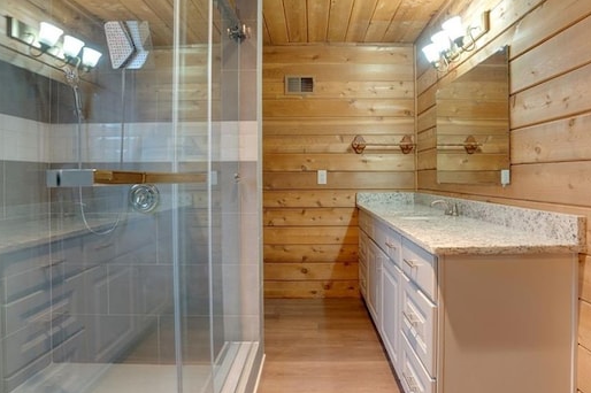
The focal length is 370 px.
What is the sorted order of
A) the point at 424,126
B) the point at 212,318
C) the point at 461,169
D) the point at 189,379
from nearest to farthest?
the point at 189,379, the point at 212,318, the point at 461,169, the point at 424,126

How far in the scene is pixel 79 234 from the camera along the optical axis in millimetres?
1982

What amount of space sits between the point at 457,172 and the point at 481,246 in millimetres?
1237

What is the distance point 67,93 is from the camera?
6.74 ft

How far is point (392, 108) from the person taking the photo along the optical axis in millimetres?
3342

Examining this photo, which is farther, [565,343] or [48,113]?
[48,113]

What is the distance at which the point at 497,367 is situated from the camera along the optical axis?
1302 millimetres

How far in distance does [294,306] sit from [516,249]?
2.26 m

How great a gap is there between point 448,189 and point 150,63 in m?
2.09

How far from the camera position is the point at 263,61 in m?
3.42

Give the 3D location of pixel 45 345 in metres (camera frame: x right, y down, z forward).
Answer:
(-1.19, 0.72, 1.85)

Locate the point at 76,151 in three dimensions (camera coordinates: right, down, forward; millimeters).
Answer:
(-1164, -242, 2051)

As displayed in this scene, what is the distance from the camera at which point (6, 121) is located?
173 cm

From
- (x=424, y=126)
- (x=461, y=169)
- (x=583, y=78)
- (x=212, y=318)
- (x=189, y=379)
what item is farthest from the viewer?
(x=424, y=126)

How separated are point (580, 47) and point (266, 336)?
2.43 meters

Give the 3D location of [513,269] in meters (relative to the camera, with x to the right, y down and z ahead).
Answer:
(0.81, 0.27, 1.30)

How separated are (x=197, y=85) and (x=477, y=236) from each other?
144 cm

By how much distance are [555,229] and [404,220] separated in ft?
2.73

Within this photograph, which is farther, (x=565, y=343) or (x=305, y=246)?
(x=305, y=246)

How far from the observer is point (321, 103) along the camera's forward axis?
11.1ft

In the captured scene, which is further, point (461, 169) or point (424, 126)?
point (424, 126)

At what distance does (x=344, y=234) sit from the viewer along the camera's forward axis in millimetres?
3397

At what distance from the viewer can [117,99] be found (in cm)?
216
